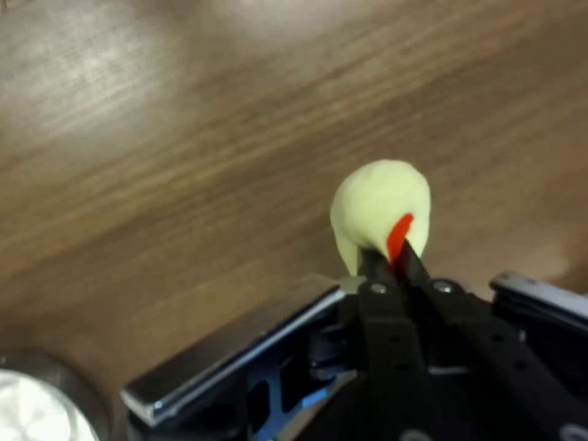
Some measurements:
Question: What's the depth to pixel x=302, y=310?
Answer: 11.4 cm

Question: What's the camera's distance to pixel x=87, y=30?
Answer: 22.1 cm

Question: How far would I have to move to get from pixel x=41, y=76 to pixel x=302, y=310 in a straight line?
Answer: 18.9 cm

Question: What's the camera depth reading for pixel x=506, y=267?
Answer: 25.7 cm

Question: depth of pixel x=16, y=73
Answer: 22.2 cm

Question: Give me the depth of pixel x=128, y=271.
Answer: 24.3 cm

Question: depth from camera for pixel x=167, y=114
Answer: 23.1 cm

